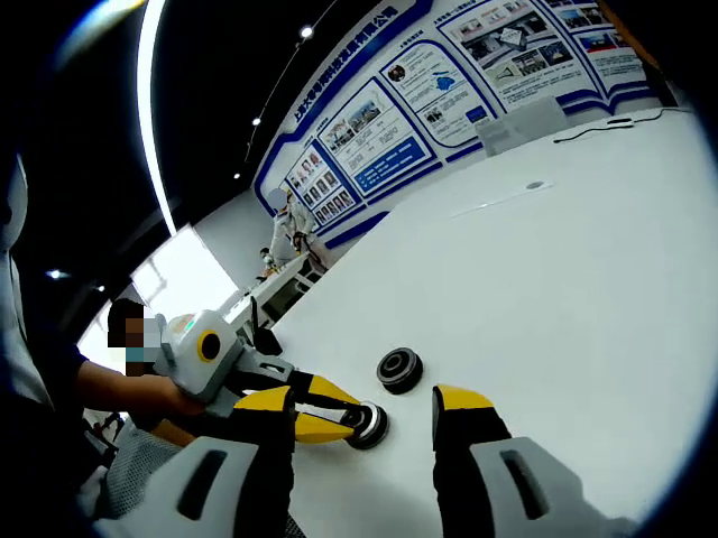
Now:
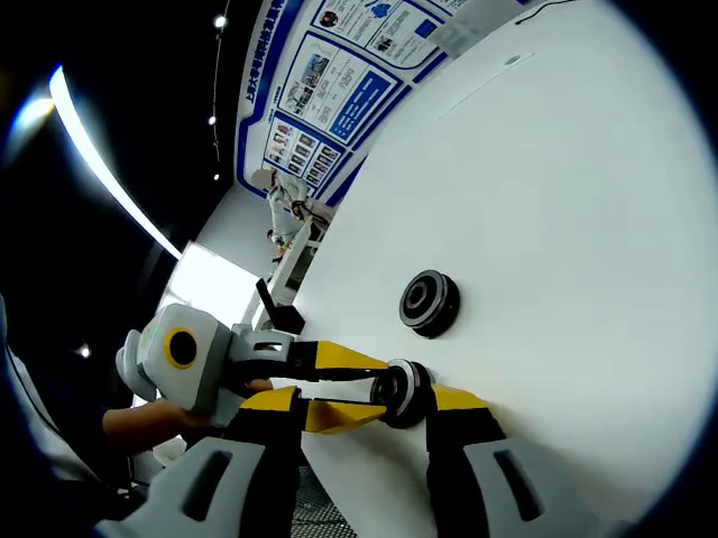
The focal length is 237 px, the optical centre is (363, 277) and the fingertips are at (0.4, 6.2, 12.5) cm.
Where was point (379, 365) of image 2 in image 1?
[354, 402]
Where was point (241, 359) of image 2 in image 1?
[248, 370]
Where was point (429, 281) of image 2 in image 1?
[404, 355]
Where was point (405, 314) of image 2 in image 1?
[381, 372]
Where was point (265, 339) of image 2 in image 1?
[270, 361]
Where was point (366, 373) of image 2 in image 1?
[342, 405]
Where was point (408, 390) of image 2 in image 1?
[371, 423]
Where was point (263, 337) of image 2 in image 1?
[269, 360]
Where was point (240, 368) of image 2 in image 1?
[244, 376]
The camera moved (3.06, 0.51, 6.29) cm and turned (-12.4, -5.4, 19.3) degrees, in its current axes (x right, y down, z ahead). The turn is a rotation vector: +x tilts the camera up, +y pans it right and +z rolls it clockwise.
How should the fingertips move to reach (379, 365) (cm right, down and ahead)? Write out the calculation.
Same point in image 1: (354, 402)
Lens distortion: too large to triangulate
Estimated depth ≈ 14.0 cm
Right of the camera ≈ 1.0 cm
Down from the camera ≈ 5.5 cm
Offset = (right, down, depth) − fingertips = (1.0, 5.5, 14.0) − (0.4, 6.2, 12.5) = (0.6, -0.7, 1.5) cm
If I closed now, would that point be between the fingertips? maybe
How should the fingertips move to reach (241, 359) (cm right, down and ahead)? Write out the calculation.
Same point in image 1: (248, 370)
Lens distortion: too large to triangulate
Estimated depth ≈ 14.5 cm
Right of the camera ≈ -8.6 cm
Down from the camera ≈ 5.8 cm
Offset = (right, down, depth) − fingertips = (-8.6, 5.8, 14.5) − (0.4, 6.2, 12.5) = (-9.0, -0.4, 2.0) cm
If I closed now, would that point be between the fingertips? no
